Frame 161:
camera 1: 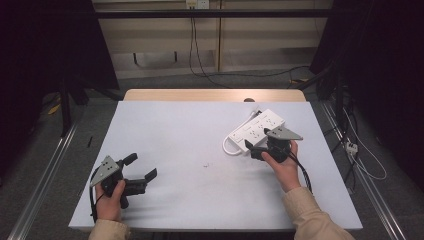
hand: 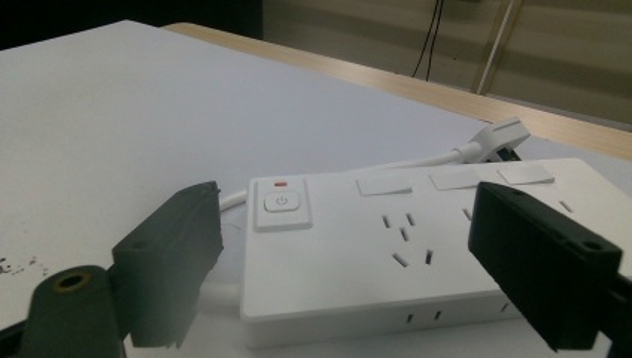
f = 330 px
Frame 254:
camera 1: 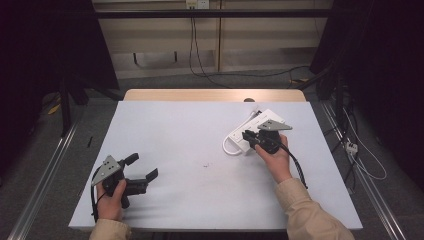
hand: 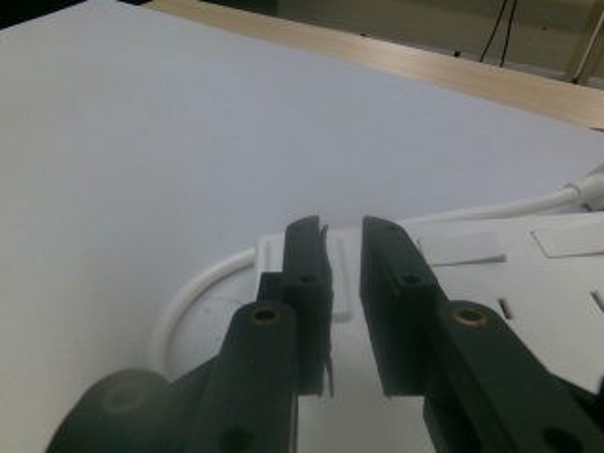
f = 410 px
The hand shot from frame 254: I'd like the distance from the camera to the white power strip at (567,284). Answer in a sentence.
The depth at the white power strip at (567,284) is 0.138 m.
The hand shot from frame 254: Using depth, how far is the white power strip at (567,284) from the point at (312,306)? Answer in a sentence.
The 3D distance between the white power strip at (567,284) and the point at (312,306) comes to 0.105 m.
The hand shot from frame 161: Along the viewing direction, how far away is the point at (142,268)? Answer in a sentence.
Measured from the camera, the point at (142,268) is 0.064 m away.
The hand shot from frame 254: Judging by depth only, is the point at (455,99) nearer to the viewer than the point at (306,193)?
no
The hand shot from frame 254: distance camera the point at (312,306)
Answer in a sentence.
The distance from the camera to the point at (312,306) is 0.080 m.
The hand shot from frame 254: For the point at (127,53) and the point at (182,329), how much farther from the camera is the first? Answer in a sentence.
The difference in camera distance, the point at (127,53) minus the point at (182,329), is 0.198 m.
